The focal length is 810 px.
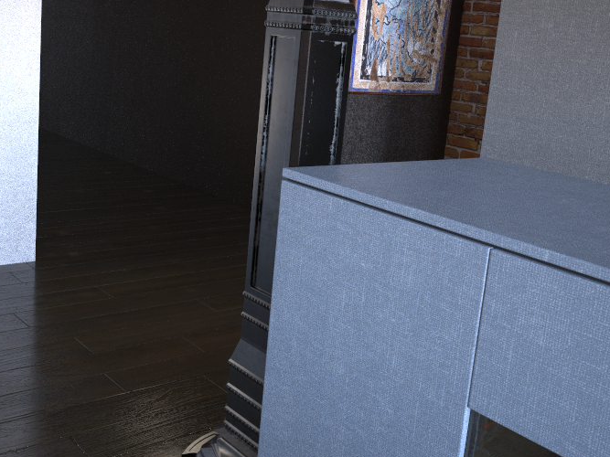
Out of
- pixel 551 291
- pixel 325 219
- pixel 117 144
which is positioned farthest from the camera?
pixel 117 144

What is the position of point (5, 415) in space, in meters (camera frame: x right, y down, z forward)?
(-0.81, 0.51, 2.21)

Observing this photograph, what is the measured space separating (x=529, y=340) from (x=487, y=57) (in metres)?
3.90

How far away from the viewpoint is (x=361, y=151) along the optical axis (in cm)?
462

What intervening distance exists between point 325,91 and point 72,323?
1544 mm

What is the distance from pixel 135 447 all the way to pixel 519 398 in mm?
1263

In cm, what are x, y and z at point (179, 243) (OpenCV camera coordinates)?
(-62, 7, 399)

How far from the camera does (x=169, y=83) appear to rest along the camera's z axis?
5424 millimetres

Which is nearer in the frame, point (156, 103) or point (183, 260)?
point (183, 260)

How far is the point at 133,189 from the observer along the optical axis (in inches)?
200

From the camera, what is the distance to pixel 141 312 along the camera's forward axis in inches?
120

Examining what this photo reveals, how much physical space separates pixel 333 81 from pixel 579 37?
7.05 feet

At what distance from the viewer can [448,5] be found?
4.70 meters

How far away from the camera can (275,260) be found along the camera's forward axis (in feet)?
5.08

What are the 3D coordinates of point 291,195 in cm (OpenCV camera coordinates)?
(-3, -6, 150)

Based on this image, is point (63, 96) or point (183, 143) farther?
point (63, 96)

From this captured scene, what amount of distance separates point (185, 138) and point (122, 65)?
101cm

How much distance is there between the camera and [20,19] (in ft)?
10.5

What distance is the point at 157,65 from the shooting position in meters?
5.52

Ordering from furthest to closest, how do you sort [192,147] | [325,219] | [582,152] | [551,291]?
[192,147], [582,152], [325,219], [551,291]

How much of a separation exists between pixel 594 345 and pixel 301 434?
0.66 meters

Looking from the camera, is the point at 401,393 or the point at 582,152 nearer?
the point at 401,393

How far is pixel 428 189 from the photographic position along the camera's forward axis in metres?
1.43
